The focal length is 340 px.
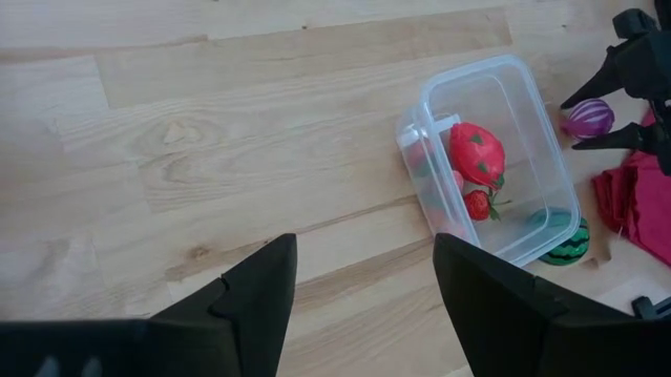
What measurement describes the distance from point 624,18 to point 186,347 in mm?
484

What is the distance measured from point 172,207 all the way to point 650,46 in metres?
0.437

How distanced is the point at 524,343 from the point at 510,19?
46.1 centimetres

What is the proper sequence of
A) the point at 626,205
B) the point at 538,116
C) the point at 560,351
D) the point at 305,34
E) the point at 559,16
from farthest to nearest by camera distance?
1. the point at 559,16
2. the point at 626,205
3. the point at 305,34
4. the point at 538,116
5. the point at 560,351

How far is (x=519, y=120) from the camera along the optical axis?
12.75 inches

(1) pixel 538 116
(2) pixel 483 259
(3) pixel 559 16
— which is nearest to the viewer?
(2) pixel 483 259

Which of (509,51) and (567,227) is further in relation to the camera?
(509,51)

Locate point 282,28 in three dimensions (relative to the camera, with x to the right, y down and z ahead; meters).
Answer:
(-0.051, -0.154, 0.328)

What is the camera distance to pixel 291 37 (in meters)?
0.330

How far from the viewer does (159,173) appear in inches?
11.25

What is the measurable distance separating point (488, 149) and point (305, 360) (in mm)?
262

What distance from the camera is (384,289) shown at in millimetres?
334

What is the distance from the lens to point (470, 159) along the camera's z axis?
32.9 centimetres

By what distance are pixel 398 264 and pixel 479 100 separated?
0.618 feet

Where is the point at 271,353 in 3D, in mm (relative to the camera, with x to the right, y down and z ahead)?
(-15, 39, 80)

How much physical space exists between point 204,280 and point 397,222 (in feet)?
0.619

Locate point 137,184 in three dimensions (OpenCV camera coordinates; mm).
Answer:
(-164, -3, 280)

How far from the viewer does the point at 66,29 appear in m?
0.275

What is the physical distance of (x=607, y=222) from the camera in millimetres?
421

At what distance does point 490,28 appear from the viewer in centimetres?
40.4

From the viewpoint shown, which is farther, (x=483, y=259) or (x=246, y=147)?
(x=246, y=147)

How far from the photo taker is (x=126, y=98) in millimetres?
284
